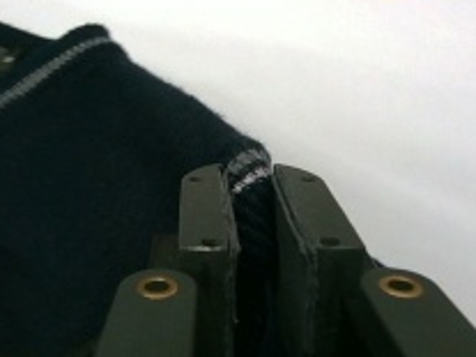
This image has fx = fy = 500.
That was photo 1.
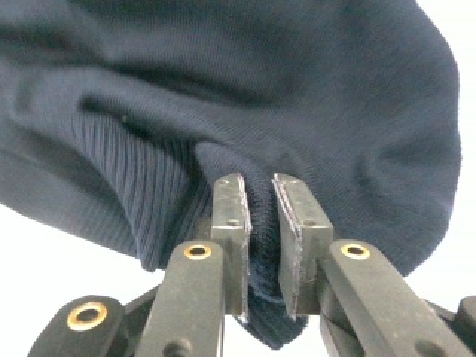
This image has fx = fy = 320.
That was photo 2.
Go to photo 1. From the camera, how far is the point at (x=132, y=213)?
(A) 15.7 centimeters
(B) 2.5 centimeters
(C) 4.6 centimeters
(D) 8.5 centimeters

(A)

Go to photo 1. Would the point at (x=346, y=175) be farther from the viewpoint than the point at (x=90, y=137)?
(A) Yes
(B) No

(A)

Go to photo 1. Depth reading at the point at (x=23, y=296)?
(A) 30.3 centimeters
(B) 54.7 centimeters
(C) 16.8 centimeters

(C)

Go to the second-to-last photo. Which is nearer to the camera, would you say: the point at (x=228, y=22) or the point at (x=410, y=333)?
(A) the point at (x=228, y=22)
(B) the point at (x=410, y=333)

(B)

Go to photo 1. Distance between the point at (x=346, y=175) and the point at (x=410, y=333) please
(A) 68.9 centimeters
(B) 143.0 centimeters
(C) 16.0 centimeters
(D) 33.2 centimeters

(C)

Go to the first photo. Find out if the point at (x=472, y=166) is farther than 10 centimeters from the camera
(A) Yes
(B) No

(A)

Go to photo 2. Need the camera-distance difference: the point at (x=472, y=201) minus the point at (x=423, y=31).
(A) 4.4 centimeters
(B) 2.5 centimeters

(B)

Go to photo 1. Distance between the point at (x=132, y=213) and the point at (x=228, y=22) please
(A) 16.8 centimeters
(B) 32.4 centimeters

(A)

